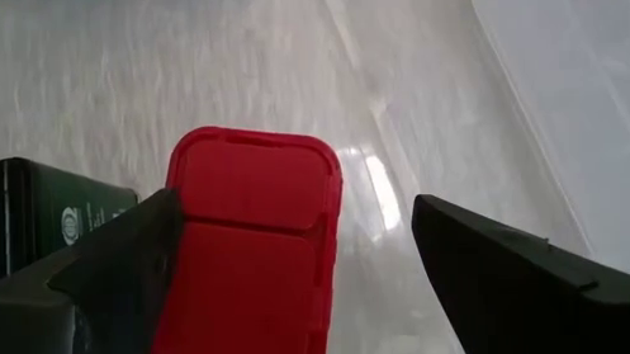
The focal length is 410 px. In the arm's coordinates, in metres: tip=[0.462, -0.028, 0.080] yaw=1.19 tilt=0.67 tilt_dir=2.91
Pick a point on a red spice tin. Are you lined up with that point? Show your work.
Red spice tin: pixel (254, 225)
Going straight down, the gripper lands at: (300, 209)
Offset right in the picture ≈ -0.012 m
Offset up in the picture ≈ -0.004 m
Picture right, in the arm's axes = (cos(yaw), sin(yaw)) = (cos(1.19), sin(1.19)) = (0.372, 0.928)
Picture up, in the arm's axes = (-sin(yaw), cos(yaw)) = (-0.928, 0.372)
Move = offset right × picture right + offset up × picture up = -0.012 × (0.372, 0.928) + (-0.004) × (-0.928, 0.372) = (-0.001, -0.013) m
Target = tip + move = (0.462, -0.028) + (-0.001, -0.013) = (0.461, -0.041) m
Distance to move = √((-0.001)² + (-0.013)²) = 0.013 m
Lined up (within 0.02 m)? 0.013 < 0.02, so yes
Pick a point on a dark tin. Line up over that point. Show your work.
Dark tin: pixel (14, 225)
Going straight down, the gripper lands at: (300, 209)
Offset right in the picture ≈ -0.079 m
Offset up in the picture ≈ -0.005 m
Picture right, in the arm's axes = (cos(yaw), sin(yaw)) = (cos(1.19), sin(1.19)) = (0.372, 0.928)
Picture up, in the arm's axes = (-sin(yaw), cos(yaw)) = (-0.928, 0.372)
Move = offset right × picture right + offset up × picture up = -0.079 × (0.372, 0.928) + (-0.005) × (-0.928, 0.372) = (-0.025, -0.075) m
Target = tip + move = (0.462, -0.028) + (-0.025, -0.075) = (0.437, -0.103) m
Distance to move = √((-0.025)² + (-0.075)²) = 0.079 m
Lined up to begin with (within 0.02 m)? 0.079 ≥ 0.02, so no
